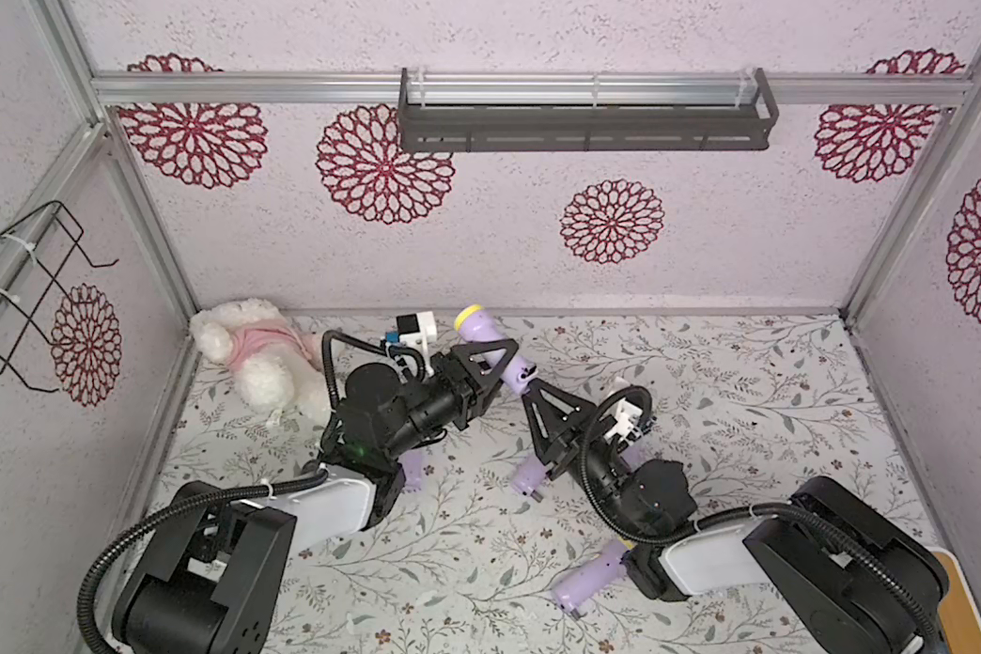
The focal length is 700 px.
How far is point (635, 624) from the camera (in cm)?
88.7
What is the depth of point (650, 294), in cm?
125.9
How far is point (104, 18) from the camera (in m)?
0.884
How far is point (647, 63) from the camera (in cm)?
94.0
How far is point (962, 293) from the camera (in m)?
1.013
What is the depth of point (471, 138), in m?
0.890
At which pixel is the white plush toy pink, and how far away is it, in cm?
(279, 365), 93.3 cm
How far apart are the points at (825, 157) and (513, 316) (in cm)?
54.8
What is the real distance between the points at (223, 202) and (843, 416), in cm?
103.2
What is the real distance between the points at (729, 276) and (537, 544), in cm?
60.3
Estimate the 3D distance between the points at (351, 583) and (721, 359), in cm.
69.5
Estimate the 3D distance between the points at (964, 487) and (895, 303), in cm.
33.8
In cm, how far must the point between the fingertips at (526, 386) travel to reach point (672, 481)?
20.8
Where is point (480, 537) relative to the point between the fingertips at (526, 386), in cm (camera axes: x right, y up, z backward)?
-5.7, -20.9, -13.9
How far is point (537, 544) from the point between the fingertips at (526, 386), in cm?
25.9
